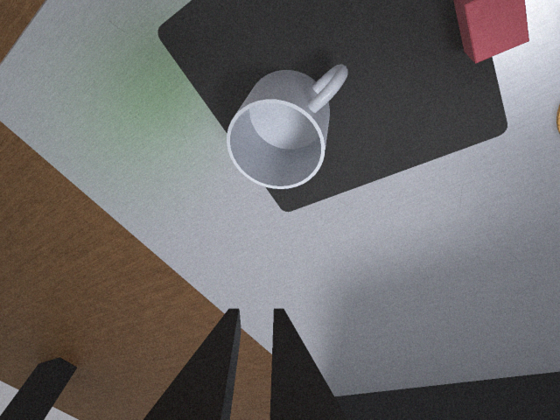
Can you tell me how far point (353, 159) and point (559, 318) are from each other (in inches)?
15.22

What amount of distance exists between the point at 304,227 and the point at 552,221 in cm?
28.2

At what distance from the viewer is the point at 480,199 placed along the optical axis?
37.2cm

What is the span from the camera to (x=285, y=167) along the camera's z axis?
1.112 feet

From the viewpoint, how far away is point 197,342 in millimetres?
2215

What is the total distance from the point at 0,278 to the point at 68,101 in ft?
7.831

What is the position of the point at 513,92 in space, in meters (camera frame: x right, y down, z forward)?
(0.208, -0.105, 0.299)

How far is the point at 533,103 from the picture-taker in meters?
0.302

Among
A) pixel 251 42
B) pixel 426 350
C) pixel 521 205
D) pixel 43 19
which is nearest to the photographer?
pixel 251 42

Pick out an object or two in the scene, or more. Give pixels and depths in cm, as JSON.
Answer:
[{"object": "mug", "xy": [282, 130], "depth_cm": 35.6}, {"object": "block", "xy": [491, 26], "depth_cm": 24.1}]

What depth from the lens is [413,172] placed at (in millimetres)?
366

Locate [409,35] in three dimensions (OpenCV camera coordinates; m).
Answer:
(0.110, -0.148, 0.285)

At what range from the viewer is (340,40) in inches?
11.65

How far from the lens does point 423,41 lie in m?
0.286

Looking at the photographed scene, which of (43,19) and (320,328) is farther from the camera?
(320,328)

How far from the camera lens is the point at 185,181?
1.406 feet

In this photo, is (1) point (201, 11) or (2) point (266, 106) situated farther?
(2) point (266, 106)

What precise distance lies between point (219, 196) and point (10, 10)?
1.153 m
